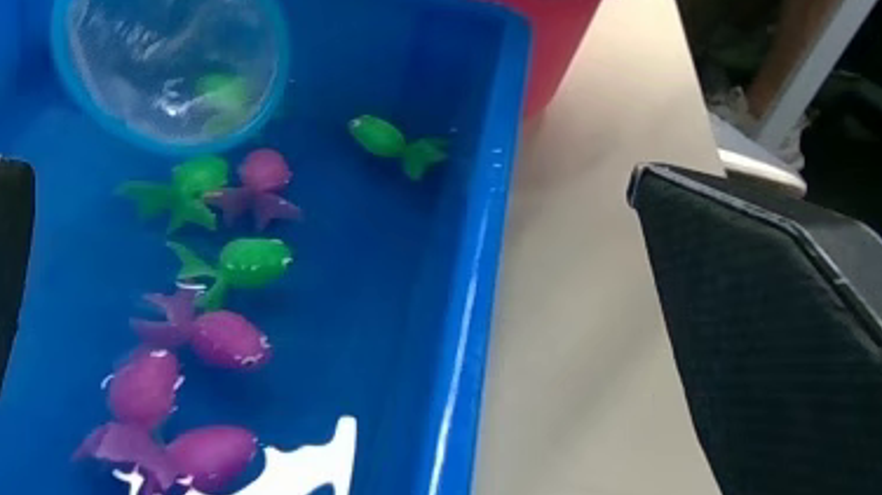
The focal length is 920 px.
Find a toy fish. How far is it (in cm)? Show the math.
Pixel: (252, 263)
Opposite edges: (180, 276), (283, 272)
Size in the image = sqrt((283 - 180)^2 + (276 - 272)^2) = 103 px
Physical size ≈ 3.3 cm
Depth = focal length * physical size / size in the image = 920 * 3.3 / 103 = 29.5 cm
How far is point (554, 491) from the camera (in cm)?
26.8
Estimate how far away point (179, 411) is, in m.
0.25
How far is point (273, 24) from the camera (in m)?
0.31
